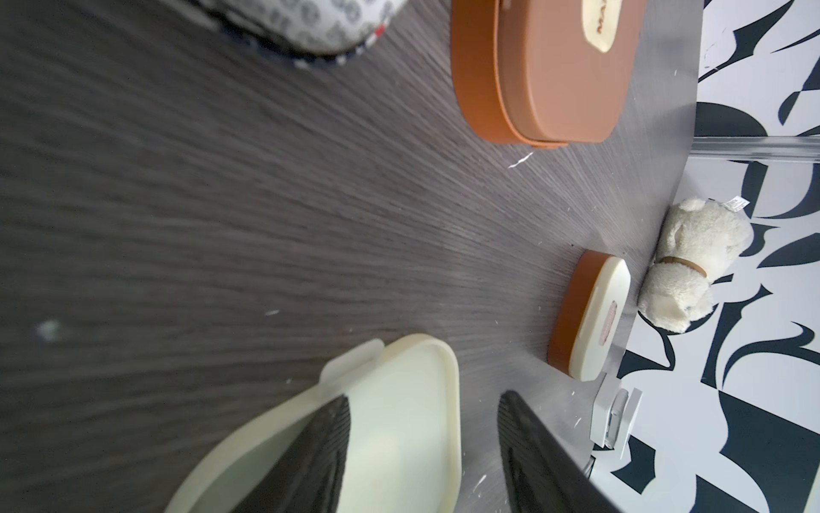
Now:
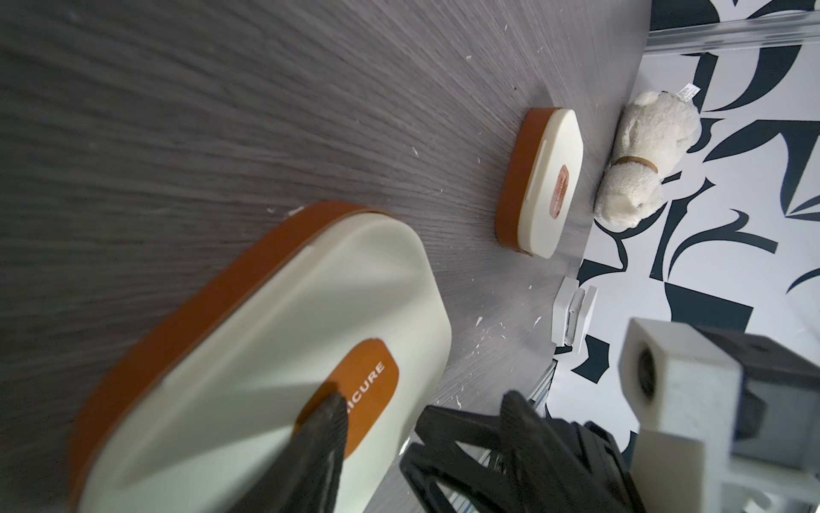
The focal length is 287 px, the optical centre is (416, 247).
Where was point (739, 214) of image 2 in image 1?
[803, 329]
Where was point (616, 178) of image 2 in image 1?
[661, 278]
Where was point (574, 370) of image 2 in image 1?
[615, 472]
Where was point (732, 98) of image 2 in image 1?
[785, 208]
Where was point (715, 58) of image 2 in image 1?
[765, 167]
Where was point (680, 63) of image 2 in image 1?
[728, 168]
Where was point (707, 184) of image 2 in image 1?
[763, 291]
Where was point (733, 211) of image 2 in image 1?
[796, 325]
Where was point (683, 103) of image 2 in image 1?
[732, 213]
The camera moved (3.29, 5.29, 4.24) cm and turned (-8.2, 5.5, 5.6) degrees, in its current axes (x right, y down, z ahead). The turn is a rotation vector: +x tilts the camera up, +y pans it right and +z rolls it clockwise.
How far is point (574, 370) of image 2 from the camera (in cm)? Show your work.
Match in image 1: (615, 472)
Lens distortion: small, but non-square pixels can throw off triangulation
Estimated depth ~ 71.6 cm
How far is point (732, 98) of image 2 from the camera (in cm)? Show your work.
Match in image 1: (785, 208)
Lens distortion: small, but non-square pixels can throw off triangulation
Estimated depth ~ 57.0 cm
